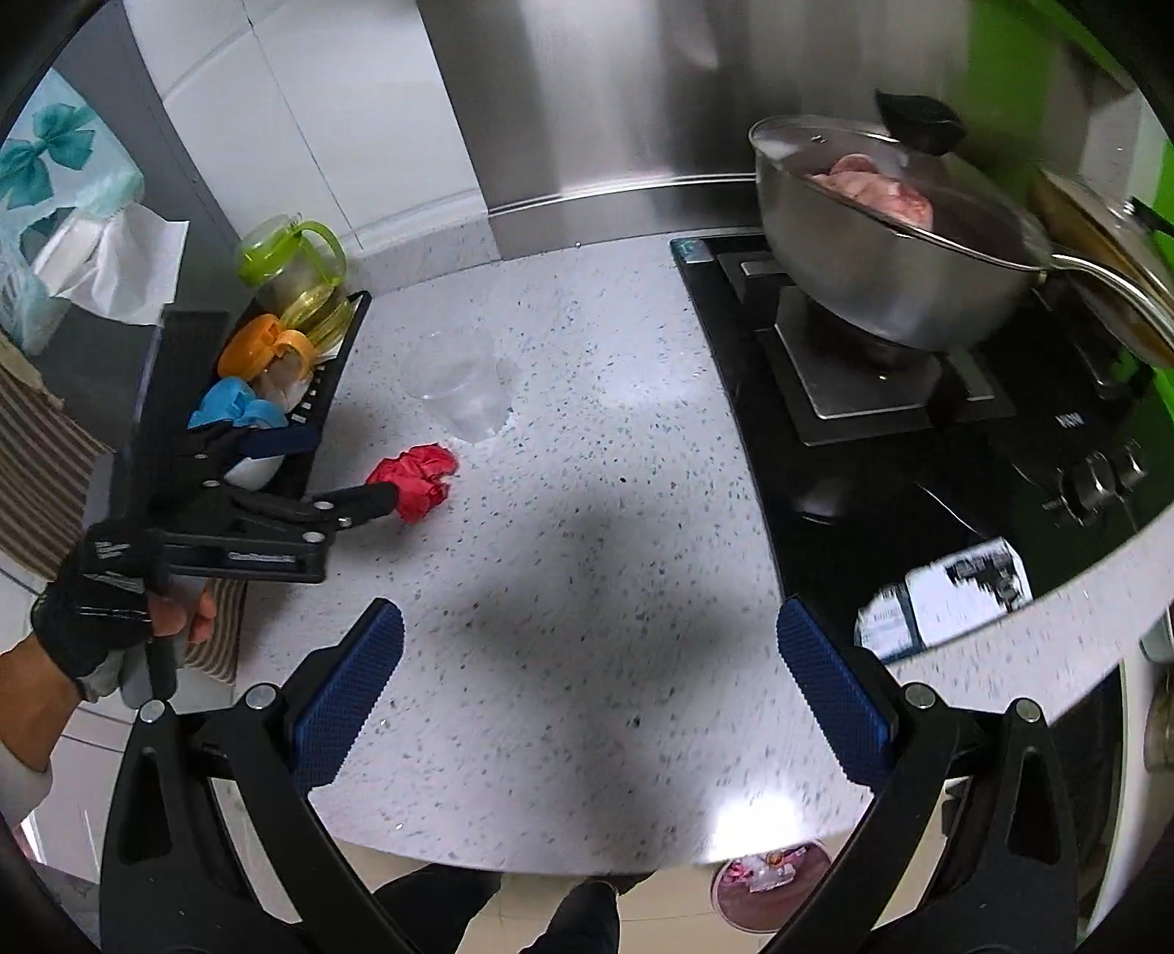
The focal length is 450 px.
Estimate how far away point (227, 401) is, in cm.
28.8
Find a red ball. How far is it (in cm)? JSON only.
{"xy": [419, 481], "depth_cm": 27.9}
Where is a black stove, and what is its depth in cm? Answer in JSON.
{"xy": [844, 470], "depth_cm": 26.1}
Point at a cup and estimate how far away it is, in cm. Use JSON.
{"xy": [463, 393], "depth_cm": 27.2}
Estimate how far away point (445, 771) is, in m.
0.215
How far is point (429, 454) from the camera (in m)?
0.295
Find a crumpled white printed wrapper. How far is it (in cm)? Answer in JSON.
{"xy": [947, 599], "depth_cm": 20.4}
